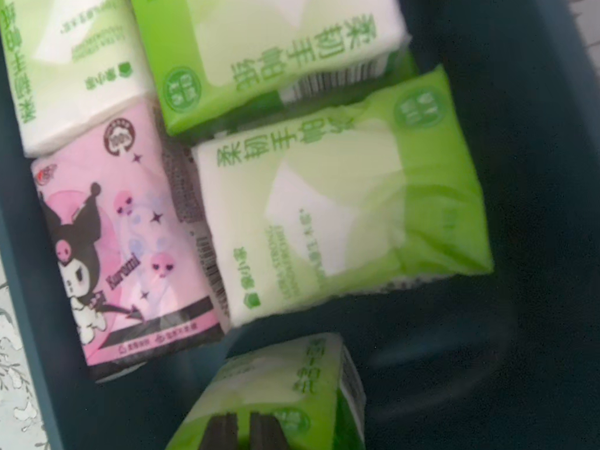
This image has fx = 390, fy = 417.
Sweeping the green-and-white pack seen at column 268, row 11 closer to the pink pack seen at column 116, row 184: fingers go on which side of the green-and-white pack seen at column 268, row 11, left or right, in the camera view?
right

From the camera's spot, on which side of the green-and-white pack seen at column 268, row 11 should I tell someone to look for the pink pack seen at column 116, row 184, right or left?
left

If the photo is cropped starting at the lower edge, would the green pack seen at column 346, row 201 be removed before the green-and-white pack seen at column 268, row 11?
yes

